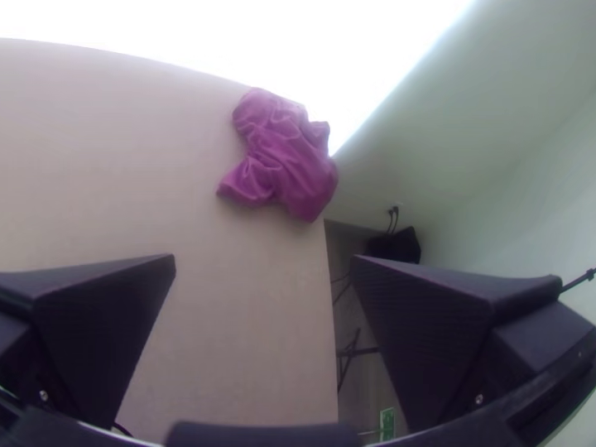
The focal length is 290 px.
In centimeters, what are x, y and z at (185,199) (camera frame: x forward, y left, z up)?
(37.3, 15.5, 3.1)

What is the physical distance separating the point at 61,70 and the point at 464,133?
1320 millimetres

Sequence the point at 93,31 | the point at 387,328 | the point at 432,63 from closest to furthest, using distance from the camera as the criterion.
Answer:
the point at 387,328 → the point at 93,31 → the point at 432,63

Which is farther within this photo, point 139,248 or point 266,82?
point 266,82

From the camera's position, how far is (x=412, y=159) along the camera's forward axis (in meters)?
1.129

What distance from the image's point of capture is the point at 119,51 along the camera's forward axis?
41.8cm

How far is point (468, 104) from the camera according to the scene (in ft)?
2.823

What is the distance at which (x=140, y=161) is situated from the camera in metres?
0.357

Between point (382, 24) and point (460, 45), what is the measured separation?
0.956 feet

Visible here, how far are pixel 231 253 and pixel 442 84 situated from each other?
87.9 cm

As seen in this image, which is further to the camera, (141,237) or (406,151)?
(406,151)

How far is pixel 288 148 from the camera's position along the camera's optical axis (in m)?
0.416

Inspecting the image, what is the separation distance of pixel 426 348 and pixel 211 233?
0.342 m

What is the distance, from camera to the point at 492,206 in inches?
50.42

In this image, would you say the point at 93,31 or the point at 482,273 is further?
the point at 482,273

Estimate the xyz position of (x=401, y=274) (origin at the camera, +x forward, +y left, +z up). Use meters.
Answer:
(0.078, -0.030, -0.015)

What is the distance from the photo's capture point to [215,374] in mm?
294

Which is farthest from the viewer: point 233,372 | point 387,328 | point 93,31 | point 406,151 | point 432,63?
point 406,151

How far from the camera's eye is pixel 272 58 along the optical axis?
2.283 ft

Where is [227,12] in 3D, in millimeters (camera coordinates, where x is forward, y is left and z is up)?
(559, 168, 535)

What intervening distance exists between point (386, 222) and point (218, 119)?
1.327 metres

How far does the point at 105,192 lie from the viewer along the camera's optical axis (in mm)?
313

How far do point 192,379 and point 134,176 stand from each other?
0.912 ft
